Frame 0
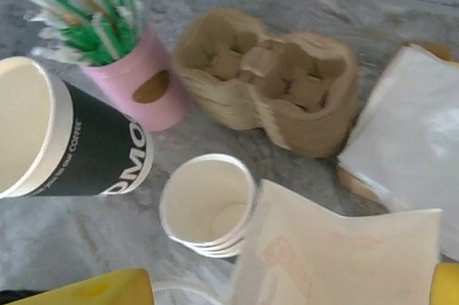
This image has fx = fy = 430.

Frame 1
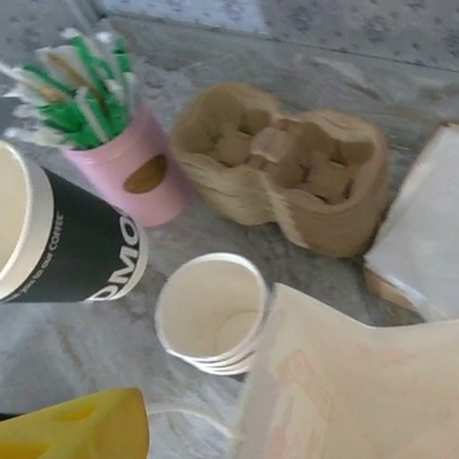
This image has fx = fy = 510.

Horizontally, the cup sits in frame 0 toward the left.
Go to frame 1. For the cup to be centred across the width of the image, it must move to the right.
